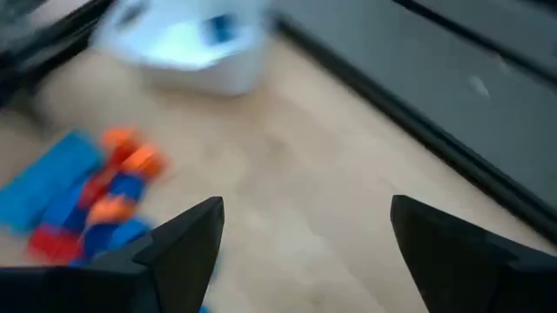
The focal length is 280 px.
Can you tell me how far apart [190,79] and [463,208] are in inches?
14.31

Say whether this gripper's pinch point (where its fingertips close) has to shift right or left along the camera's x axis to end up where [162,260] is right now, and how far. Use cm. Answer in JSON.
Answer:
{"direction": "left", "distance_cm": 3.6}

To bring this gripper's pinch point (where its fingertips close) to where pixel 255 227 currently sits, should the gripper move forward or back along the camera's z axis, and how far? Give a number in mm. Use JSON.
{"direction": "forward", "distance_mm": 204}

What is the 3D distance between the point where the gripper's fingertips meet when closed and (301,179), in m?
0.22

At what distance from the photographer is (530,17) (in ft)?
1.19

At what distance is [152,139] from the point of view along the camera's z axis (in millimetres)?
388

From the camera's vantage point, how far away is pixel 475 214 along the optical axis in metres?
0.28

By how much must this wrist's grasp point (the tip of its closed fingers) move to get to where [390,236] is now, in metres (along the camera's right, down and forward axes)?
(0.103, 0.063, 0.176)

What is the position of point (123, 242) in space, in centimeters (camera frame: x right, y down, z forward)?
(-17.0, 9.2, 30.3)

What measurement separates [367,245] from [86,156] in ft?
1.16

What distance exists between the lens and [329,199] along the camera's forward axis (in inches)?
12.29

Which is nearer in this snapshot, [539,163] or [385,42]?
[539,163]

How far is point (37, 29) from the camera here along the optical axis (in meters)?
0.49

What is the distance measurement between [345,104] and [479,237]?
305mm

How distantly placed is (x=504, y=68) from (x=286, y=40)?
0.939 ft

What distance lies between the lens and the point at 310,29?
1.368 feet

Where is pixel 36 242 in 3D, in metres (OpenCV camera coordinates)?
(-0.279, 0.097, 0.318)

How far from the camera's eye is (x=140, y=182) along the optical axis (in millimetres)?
341

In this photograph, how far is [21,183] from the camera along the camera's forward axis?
342mm

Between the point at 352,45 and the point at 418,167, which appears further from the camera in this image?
the point at 352,45

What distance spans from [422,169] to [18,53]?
62.3 cm

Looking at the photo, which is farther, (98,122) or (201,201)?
(98,122)

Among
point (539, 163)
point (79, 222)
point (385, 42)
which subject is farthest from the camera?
point (385, 42)

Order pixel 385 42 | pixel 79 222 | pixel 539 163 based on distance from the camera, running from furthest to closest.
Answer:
pixel 385 42, pixel 79 222, pixel 539 163

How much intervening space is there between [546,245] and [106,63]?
629mm

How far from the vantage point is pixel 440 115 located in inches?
12.82

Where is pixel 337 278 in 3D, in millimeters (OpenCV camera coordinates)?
(58, 121, 278)
